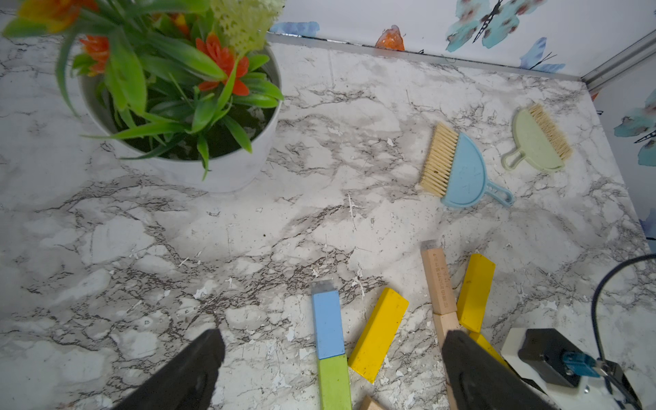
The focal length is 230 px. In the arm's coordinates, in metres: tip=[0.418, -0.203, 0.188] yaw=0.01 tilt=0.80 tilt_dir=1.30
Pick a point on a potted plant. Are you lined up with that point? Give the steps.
Potted plant: at (177, 124)
Going straight down, the gripper lands at: (289, 305)
Offset right in the picture ~ -0.080 m
Offset up in the picture ~ 0.100 m
Picture right, in the arm's axes = (cos(yaw), sin(yaw)) = (cos(0.01), sin(0.01)) = (1.000, 0.010)
Picture up, in the arm's axes = (-sin(yaw), cos(yaw)) = (-0.010, 1.000)
Move = offset right * picture right + offset up * picture up = -0.080 * (1.000, 0.010) + 0.100 * (-0.010, 1.000) = (-0.081, 0.099) m
Target = tip + move = (0.418, -0.203) + (-0.081, 0.099) = (0.337, -0.104) m
Length of the move = sqrt((-0.081)**2 + 0.099**2) = 0.128 m
Lined up (within 0.02 m)? 0.128 >= 0.02, so no
